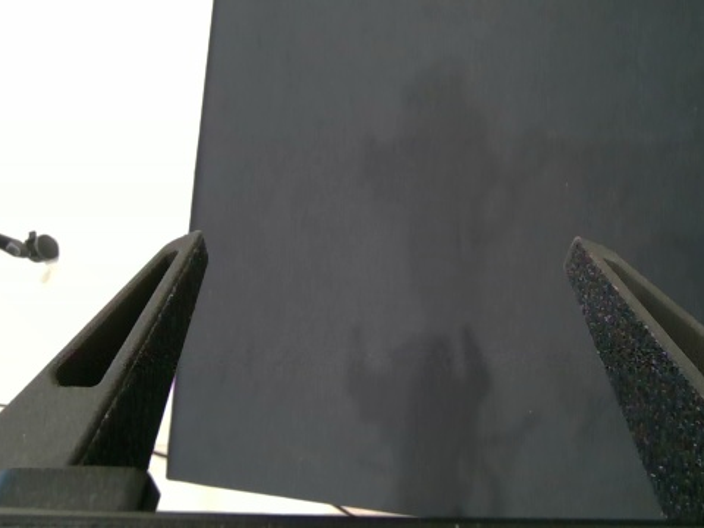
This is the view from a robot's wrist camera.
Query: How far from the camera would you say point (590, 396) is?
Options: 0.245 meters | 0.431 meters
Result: 0.431 meters
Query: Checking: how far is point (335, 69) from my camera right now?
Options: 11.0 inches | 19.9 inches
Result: 19.9 inches
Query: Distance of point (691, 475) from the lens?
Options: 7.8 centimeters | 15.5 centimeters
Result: 7.8 centimeters
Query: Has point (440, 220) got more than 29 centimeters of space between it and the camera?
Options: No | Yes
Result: Yes
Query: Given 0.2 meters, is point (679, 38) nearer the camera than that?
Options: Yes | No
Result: No
